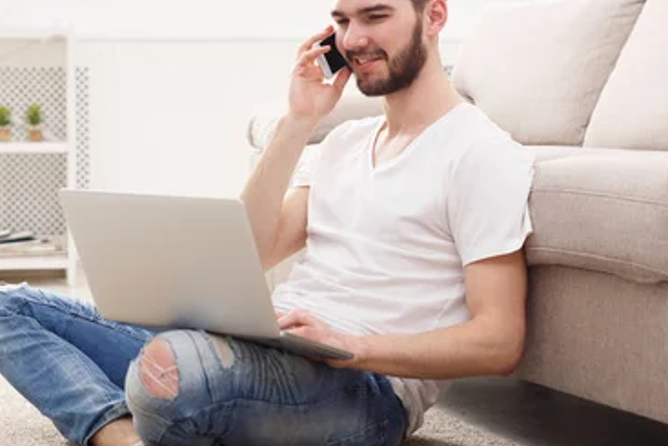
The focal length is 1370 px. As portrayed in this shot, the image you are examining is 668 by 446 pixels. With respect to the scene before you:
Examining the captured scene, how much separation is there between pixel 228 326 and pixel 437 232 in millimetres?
348

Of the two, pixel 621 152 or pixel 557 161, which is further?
pixel 621 152

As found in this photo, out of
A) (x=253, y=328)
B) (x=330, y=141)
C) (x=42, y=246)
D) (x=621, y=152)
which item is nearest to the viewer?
(x=253, y=328)

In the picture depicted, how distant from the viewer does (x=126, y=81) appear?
4947mm

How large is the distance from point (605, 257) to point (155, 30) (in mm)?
3224

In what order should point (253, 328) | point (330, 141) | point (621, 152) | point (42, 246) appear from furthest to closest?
point (42, 246) > point (621, 152) > point (330, 141) > point (253, 328)

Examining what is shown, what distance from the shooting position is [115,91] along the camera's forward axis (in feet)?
16.2

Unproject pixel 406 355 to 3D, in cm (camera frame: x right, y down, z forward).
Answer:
(10, 18, 189)

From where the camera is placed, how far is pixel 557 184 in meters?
2.06

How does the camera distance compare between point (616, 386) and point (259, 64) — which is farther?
point (259, 64)

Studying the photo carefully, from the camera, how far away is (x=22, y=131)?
4881mm

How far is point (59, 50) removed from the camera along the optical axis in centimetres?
489

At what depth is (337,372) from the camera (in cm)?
194

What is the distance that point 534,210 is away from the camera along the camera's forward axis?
207 cm

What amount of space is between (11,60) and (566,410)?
2881 mm

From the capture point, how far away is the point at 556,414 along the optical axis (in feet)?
8.50

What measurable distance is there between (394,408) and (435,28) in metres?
0.57

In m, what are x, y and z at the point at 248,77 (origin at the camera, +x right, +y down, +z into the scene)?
(-0.31, -0.53, 5.01)

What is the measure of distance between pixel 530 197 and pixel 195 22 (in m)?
3.07

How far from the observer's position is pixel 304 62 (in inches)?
83.6

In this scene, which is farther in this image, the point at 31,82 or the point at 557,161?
the point at 31,82

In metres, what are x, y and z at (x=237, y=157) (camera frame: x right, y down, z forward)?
(-0.36, -0.24, 5.07)

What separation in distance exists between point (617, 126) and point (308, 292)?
106 cm
